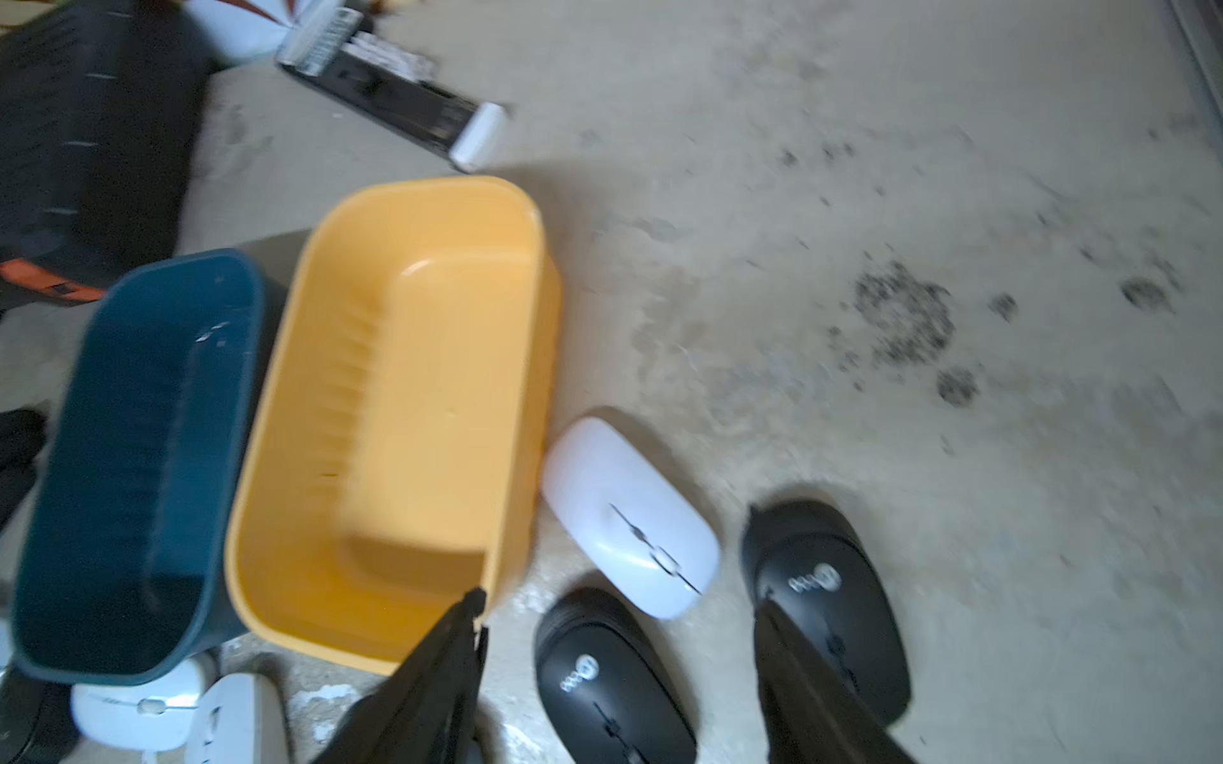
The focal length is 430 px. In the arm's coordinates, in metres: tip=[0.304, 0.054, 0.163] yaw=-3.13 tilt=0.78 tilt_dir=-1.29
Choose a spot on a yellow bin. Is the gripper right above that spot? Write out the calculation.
Yellow bin: at (384, 505)
Going straight down, the gripper lands at: (677, 562)
Offset right in the image ≈ -0.194 m
Offset up in the image ≈ 0.026 m
Image right, in the arm's axes = (cos(yaw), sin(yaw)) = (cos(-3.13), sin(-3.13)) = (-1.000, -0.012)
Image up, in the arm's axes = (-sin(yaw), cos(yaw)) = (0.012, -1.000)
Move = offset right × image right + offset up × image up = -0.194 × (-1.000, -0.012) + 0.026 × (0.012, -1.000) = (0.194, -0.024) m
New position = tip + move = (0.304, 0.054) + (0.194, -0.024) = (0.498, 0.030) m
Distance to move = √(0.194² + (-0.024)²) = 0.195 m
Lined up (within 0.02 m)? 0.195 ≥ 0.02, so no
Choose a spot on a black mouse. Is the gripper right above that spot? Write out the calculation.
Black mouse: at (609, 696)
Going straight down, the gripper lands at: (677, 562)
Offset right in the image ≈ -0.035 m
Offset up in the image ≈ -0.057 m
Image right, in the arm's axes = (cos(yaw), sin(yaw)) = (cos(-3.13), sin(-3.13)) = (-1.000, -0.012)
Image up, in the arm's axes = (-sin(yaw), cos(yaw)) = (0.012, -1.000)
Move = offset right × image right + offset up × image up = -0.035 × (-1.000, -0.012) + (-0.057) × (0.012, -1.000) = (0.034, 0.057) m
New position = tip + move = (0.304, 0.054) + (0.034, 0.057) = (0.338, 0.111) m
Distance to move = √(0.034² + 0.057²) = 0.066 m
Lined up (within 0.02 m)? 0.066 ≥ 0.02, so no
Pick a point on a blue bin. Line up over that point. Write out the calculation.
Blue bin: at (121, 600)
Going straight down, the gripper lands at: (677, 562)
Offset right in the image ≈ -0.394 m
Offset up in the image ≈ -0.036 m
Image right, in the arm's axes = (cos(yaw), sin(yaw)) = (cos(-3.13), sin(-3.13)) = (-1.000, -0.012)
Image up, in the arm's axes = (-sin(yaw), cos(yaw)) = (0.012, -1.000)
Move = offset right × image right + offset up × image up = -0.394 × (-1.000, -0.012) + (-0.036) × (0.012, -1.000) = (0.394, 0.041) m
New position = tip + move = (0.304, 0.054) + (0.394, 0.041) = (0.698, 0.095) m
Distance to move = √(0.394² + 0.041²) = 0.396 m
Lined up before the move (within 0.02 m)? 0.396 ≥ 0.02, so no
